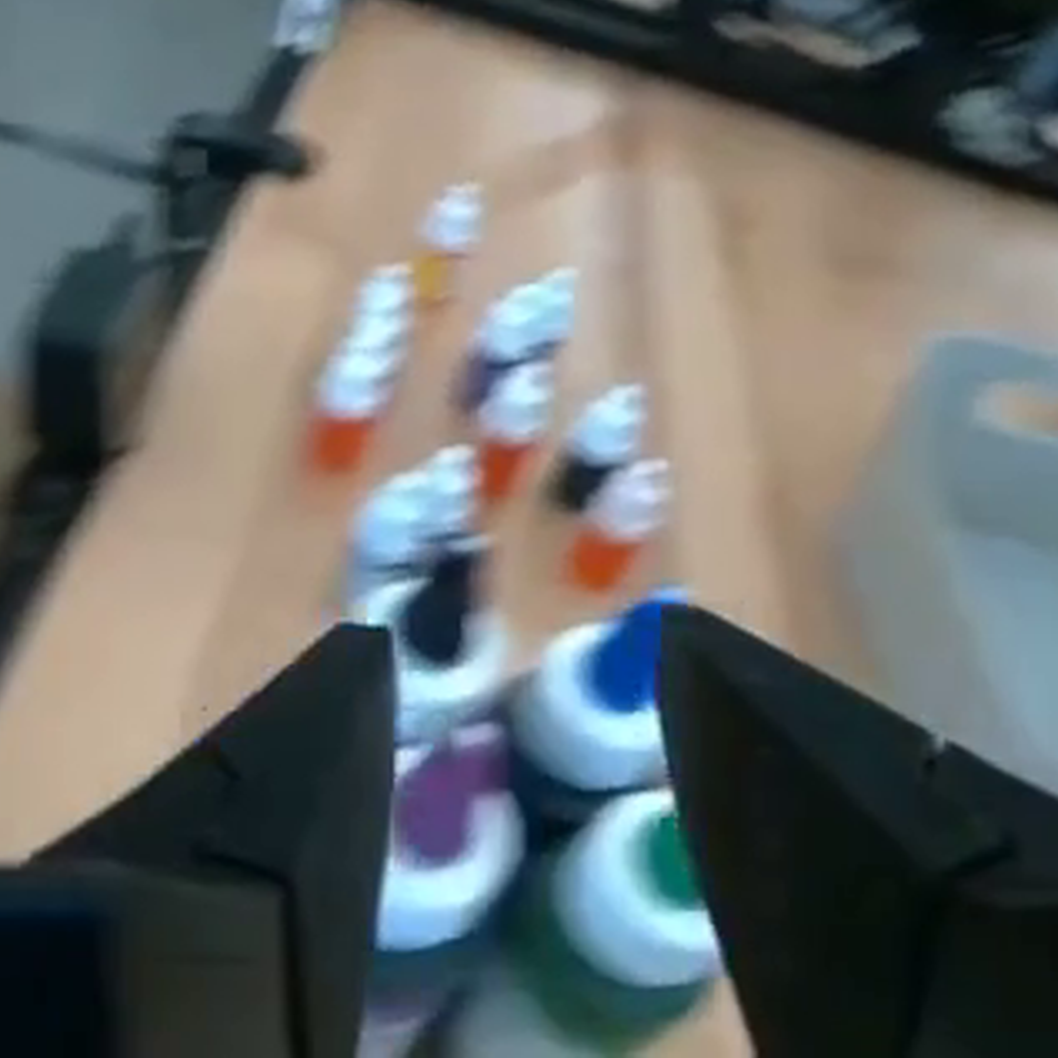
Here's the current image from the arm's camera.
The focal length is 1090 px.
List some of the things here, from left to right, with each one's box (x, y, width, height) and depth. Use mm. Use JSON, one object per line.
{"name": "small dropper bottle", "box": [310, 350, 80, 124], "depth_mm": 329}
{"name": "white bottle", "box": [340, 471, 97, 136], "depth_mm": 291}
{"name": "white bottle", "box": [340, 310, 71, 67], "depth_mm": 344}
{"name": "white bottle", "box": [354, 264, 60, 56], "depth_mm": 355}
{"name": "small dropper bottle", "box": [354, 534, 157, 210], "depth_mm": 185}
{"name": "white cylinder", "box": [357, 581, 154, 163], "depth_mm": 182}
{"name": "white bottle", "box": [357, 721, 167, 337], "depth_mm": 161}
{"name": "white cylinder", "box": [377, 791, 147, 160], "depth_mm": 157}
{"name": "small dropper bottle", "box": [411, 184, 73, 123], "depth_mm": 412}
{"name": "white bottle", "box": [424, 444, 53, 97], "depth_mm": 303}
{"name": "white bottle", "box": [444, 791, 277, 267], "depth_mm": 169}
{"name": "small dropper bottle", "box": [454, 284, 90, 133], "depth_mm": 372}
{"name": "small dropper bottle", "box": [477, 364, 74, 143], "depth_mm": 343}
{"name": "white cylinder", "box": [507, 624, 157, 167], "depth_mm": 189}
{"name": "white bottle", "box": [507, 587, 177, 251], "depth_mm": 187}
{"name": "small dropper bottle", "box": [527, 267, 50, 93], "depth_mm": 383}
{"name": "small dropper bottle", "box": [551, 384, 93, 130], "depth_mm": 345}
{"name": "small dropper bottle", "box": [567, 461, 104, 130], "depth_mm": 323}

